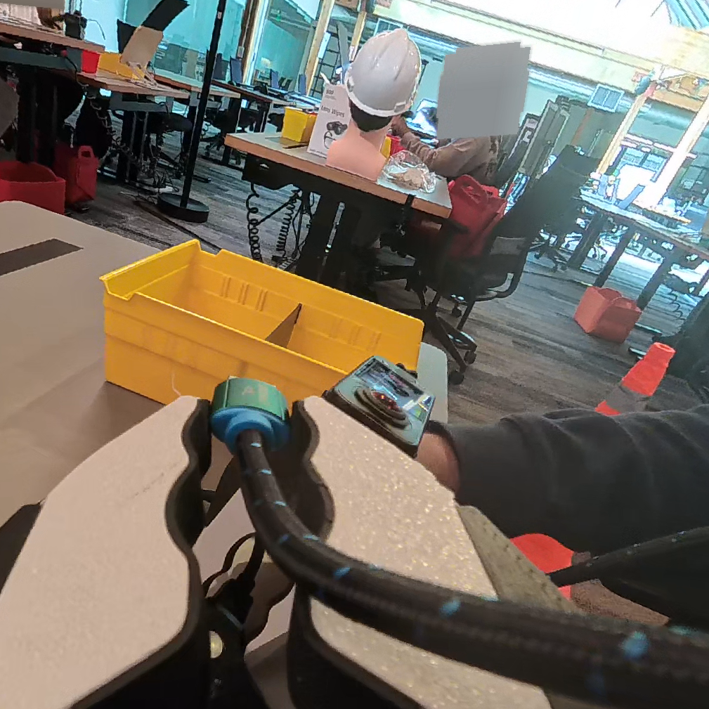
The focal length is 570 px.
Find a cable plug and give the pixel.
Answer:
(248,407)

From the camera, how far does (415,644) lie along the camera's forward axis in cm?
5.9

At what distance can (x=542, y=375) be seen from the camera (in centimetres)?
352.2

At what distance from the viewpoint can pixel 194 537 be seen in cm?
9.6

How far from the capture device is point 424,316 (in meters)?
3.290

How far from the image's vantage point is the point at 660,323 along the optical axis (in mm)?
5531

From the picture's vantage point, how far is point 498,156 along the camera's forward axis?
3.013m

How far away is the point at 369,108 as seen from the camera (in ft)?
6.033

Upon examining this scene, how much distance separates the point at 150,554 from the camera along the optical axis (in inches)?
2.96
